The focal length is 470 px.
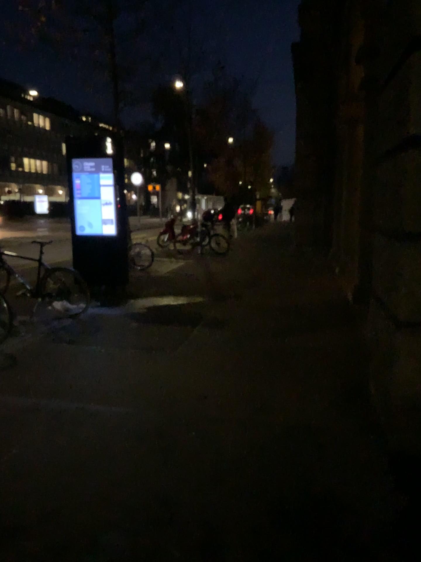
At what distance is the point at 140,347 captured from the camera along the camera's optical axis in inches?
187

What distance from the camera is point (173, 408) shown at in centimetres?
337

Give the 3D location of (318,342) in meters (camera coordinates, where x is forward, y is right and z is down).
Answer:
(4.80, 1.11, 0.69)

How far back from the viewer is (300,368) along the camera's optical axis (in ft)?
13.7

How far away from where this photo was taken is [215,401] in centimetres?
350

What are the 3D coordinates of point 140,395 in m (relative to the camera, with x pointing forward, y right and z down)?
(3.58, -0.53, 0.92)

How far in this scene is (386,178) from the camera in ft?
9.85

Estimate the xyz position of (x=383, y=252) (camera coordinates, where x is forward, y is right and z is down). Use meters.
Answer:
(3.12, 1.16, -0.15)

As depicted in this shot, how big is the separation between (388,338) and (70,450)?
204 centimetres

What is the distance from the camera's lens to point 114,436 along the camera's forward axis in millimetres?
2922

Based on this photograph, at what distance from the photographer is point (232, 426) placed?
10.2 ft

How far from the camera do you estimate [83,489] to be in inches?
94.0

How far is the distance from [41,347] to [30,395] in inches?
47.3

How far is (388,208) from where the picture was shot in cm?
307
